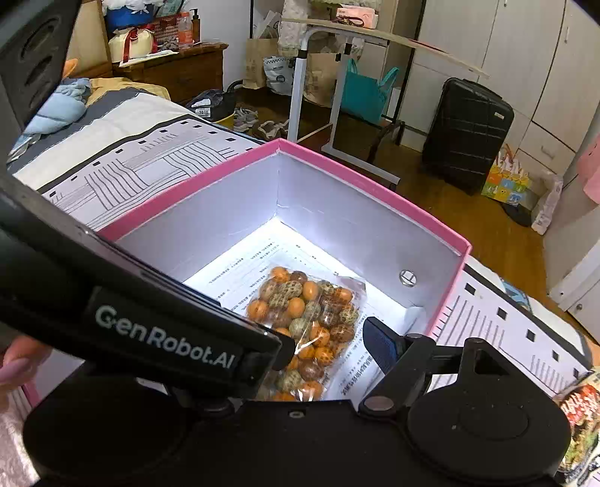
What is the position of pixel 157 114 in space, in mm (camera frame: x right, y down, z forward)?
(-330, -350, 547)

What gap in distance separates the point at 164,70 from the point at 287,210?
928mm

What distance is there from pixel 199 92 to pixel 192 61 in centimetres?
14.6

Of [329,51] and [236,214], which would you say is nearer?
[236,214]

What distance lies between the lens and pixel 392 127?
3.944ft

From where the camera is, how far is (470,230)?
40.95 inches

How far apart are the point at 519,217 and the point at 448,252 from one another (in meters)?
1.443

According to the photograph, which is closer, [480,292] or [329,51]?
[480,292]

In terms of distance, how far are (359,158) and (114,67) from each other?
3.794 feet

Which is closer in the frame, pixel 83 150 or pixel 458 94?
pixel 83 150

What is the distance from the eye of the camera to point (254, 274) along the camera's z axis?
28.2 centimetres

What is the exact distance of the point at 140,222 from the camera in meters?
0.189

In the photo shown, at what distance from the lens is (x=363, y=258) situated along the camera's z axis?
10.78 inches

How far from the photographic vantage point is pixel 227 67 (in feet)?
4.421

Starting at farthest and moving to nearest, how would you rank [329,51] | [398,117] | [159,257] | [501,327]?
[398,117] → [329,51] → [501,327] → [159,257]

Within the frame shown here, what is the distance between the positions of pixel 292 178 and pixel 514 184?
146.3 centimetres

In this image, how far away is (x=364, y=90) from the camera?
1.073m

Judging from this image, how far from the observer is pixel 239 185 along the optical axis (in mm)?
253

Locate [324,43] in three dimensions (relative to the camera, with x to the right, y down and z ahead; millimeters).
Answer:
(140, -1045, 1043)

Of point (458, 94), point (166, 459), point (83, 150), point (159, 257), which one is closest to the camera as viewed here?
point (166, 459)

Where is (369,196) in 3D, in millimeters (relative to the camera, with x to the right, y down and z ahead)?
(62, -54, 227)

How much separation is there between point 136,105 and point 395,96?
1168mm

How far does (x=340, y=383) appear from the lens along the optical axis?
21.6 centimetres
